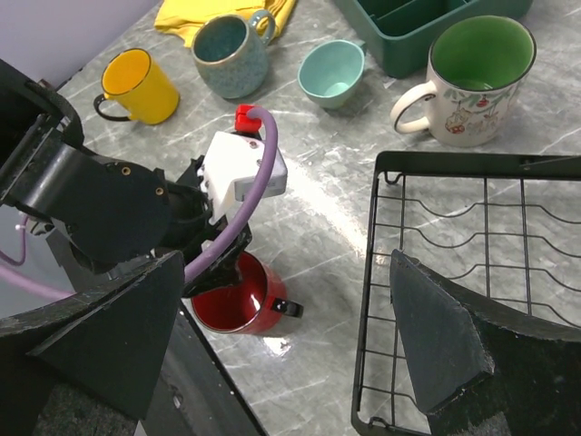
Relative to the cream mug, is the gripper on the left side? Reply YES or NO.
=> YES.
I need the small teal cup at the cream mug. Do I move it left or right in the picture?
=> Right.
